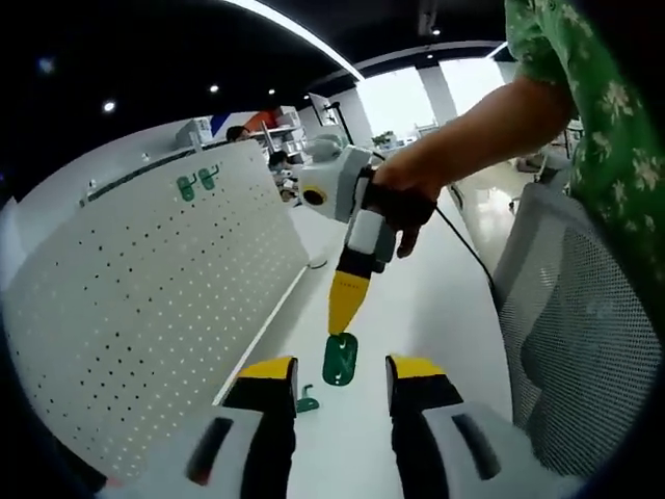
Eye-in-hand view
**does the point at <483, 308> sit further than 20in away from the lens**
no

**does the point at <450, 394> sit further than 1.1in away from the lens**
yes

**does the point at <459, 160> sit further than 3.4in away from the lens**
yes

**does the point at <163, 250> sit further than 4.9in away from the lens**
yes

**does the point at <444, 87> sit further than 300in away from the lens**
no

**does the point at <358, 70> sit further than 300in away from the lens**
no

